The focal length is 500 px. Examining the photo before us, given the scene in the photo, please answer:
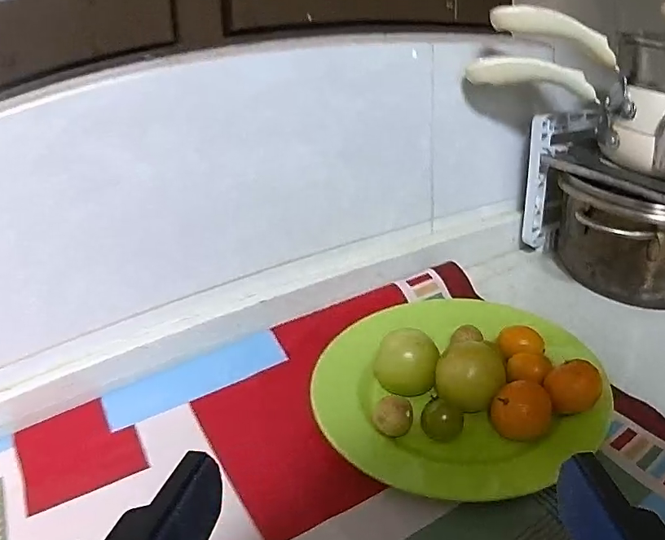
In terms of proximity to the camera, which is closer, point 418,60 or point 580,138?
point 418,60

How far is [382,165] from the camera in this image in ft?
1.505

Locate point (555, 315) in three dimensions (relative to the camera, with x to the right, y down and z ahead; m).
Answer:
(0.214, 0.041, 0.449)

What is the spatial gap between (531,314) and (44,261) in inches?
15.80

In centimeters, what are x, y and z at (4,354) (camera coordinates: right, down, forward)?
(-26.5, 5.8, 33.6)

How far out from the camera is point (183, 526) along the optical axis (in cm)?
8.9

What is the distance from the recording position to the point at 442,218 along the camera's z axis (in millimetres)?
521

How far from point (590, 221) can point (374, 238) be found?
8.28 inches

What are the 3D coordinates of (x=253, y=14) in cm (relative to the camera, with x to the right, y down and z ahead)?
(-7.5, -23.0, 40.5)

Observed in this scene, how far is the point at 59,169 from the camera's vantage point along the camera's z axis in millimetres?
317

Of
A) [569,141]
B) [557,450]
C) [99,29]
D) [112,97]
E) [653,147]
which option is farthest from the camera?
[569,141]

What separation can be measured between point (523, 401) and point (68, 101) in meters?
0.368

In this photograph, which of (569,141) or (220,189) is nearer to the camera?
(220,189)

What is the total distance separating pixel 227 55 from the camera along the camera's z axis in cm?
35.4

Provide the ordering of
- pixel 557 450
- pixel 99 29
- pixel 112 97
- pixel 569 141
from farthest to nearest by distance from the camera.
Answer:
pixel 569 141 > pixel 99 29 > pixel 112 97 > pixel 557 450

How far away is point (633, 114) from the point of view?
0.407 m

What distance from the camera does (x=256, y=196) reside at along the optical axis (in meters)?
0.408

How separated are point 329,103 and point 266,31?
3.89 inches

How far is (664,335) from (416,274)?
0.832 feet

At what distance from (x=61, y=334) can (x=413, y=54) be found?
0.384 meters

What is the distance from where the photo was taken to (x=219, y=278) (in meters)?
0.418

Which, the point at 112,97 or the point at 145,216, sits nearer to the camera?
the point at 112,97

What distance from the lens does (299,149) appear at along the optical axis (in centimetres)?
41.1
